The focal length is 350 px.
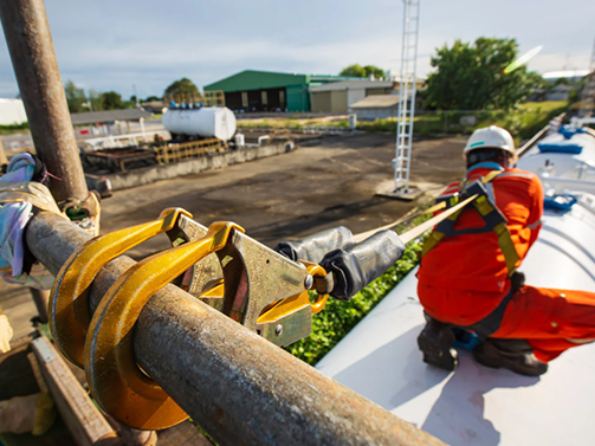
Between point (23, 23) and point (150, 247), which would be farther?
point (150, 247)

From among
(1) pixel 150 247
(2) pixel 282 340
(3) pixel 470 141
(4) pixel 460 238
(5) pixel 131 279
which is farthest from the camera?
(1) pixel 150 247

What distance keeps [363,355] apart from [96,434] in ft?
6.93

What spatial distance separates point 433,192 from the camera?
482 inches

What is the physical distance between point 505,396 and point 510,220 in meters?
1.30

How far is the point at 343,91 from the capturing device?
4991 centimetres

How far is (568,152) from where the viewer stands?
26.3ft

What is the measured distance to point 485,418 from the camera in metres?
2.47

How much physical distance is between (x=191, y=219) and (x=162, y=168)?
1474 centimetres

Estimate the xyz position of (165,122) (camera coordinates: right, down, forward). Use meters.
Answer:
(-8.70, -6.59, 22.81)

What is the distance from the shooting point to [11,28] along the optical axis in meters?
1.66

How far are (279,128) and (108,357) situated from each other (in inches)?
1331

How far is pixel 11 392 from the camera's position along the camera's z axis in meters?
3.18

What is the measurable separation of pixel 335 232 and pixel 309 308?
1.72 feet

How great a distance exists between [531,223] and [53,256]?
3298mm

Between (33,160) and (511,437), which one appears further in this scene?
(511,437)

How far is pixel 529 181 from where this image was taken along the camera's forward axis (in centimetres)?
291

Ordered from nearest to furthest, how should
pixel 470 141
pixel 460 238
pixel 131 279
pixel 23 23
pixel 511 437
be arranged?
pixel 131 279 < pixel 23 23 < pixel 511 437 < pixel 460 238 < pixel 470 141

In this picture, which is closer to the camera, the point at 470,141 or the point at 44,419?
the point at 44,419

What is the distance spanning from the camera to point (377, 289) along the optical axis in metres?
5.36

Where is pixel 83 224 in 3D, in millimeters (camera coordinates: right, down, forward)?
(-1231, 6, 1984)

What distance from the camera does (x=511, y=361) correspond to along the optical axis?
2761 millimetres

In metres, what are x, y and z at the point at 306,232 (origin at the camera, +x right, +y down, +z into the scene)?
(0.22, 0.23, 8.91)
